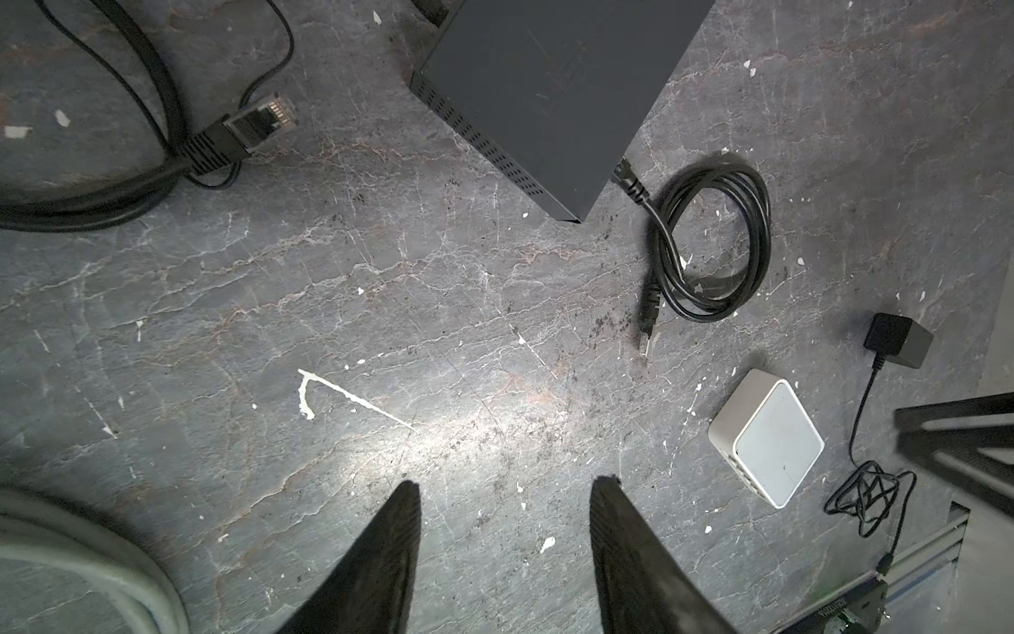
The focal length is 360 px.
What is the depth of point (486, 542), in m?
0.229
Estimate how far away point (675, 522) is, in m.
0.291
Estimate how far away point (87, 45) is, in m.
0.130
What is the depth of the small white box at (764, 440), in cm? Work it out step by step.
Real span ≈ 7.4 cm
Edge pixels: (739, 475), (797, 397)
Span in the image = √((797 - 739)² + (475 - 397)²) = 97 px
Depth = focal length × real span / span in the image = 360 × 7.4 / 97 = 27.5 cm
